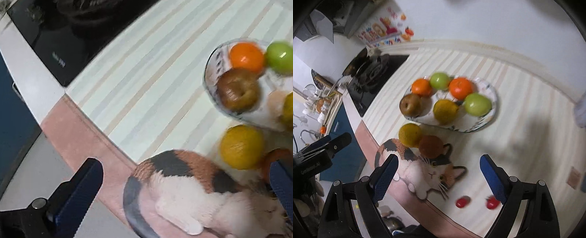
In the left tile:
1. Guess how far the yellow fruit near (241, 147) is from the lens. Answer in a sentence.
Measured from the camera, the yellow fruit near (241, 147) is 23.4 cm away.
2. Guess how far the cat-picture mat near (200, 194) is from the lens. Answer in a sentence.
Measured from the camera, the cat-picture mat near (200, 194) is 27.8 cm away.
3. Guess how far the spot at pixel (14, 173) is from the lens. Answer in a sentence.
Measured from the camera, the spot at pixel (14, 173) is 131.5 cm away.
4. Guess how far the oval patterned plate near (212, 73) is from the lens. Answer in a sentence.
Measured from the camera, the oval patterned plate near (212, 73) is 31.6 cm away.
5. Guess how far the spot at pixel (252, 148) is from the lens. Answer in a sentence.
Measured from the camera, the spot at pixel (252, 148) is 22.8 cm away.
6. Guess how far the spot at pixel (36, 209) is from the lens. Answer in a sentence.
Measured from the camera, the spot at pixel (36, 209) is 7.2 cm away.
